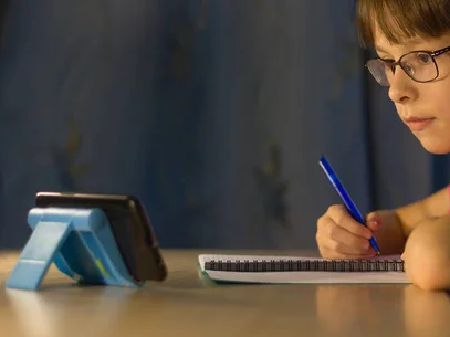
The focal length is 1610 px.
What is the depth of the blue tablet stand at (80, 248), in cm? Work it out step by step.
Edge pixels: (5, 284), (139, 284)
Physical size ≈ 13.9 cm
Size in the image = 139 - 5 = 134 px
Distance = focal length · physical size / size in the image = 1610 · 13.9 / 134 = 167.0 cm
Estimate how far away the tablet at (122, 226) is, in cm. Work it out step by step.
Edge pixels: (41, 192), (161, 281)
Physical size ≈ 15.5 cm
Size in the image = √((161 - 41)² + (281 - 192)²) = 149 px
Distance = focal length · physical size / size in the image = 1610 · 15.5 / 149 = 167.5 cm
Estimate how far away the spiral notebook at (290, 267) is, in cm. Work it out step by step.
Edge pixels: (199, 269), (404, 270)
Physical size ≈ 22.1 cm
Size in the image = √((404 - 199)² + (270 - 269)²) = 205 px
Distance = focal length · physical size / size in the image = 1610 · 22.1 / 205 = 173.6 cm
